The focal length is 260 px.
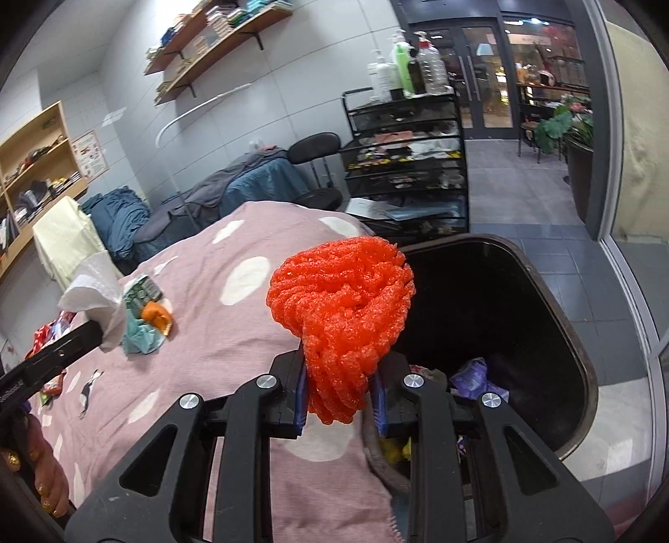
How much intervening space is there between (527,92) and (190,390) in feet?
14.576

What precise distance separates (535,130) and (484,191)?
2.462 feet

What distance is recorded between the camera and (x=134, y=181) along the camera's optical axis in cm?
219.8

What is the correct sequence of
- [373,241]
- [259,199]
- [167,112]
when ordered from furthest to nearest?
[167,112] > [259,199] > [373,241]

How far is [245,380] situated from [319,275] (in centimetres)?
11.1

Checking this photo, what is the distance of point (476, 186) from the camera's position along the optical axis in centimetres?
200.5

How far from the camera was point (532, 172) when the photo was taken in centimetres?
199.3

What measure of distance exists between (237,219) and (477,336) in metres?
0.476

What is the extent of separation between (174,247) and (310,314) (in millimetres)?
607

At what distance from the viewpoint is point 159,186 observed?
213.8cm

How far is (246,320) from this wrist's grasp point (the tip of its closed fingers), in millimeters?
129

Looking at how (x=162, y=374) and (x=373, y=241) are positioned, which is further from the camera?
(x=162, y=374)

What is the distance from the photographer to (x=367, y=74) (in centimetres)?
95.8

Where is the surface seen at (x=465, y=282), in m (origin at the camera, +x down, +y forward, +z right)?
(0.019, 0.347, 0.185)

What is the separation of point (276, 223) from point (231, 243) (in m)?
0.076

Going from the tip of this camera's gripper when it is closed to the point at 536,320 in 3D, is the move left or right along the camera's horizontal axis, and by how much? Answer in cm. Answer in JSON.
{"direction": "right", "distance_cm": 21.8}

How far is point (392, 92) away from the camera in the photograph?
63.5cm

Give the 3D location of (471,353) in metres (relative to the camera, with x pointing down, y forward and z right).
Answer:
(0.161, 0.430, 0.252)

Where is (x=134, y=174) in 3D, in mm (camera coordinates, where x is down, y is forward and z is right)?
(-1133, 2178, -2440)

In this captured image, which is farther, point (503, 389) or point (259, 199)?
point (259, 199)

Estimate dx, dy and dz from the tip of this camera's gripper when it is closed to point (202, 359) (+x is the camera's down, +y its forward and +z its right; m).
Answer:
(0.042, 0.065, -0.122)

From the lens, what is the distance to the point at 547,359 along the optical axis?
0.195 m

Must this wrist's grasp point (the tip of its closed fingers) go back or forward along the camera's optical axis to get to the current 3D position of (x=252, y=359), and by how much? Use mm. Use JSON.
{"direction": "forward", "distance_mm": 55}

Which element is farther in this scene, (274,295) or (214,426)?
(274,295)

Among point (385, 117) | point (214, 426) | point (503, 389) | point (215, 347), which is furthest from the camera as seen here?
point (385, 117)

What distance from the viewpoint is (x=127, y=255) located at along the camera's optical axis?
146.5 cm

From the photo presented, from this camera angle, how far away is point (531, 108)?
2218 millimetres
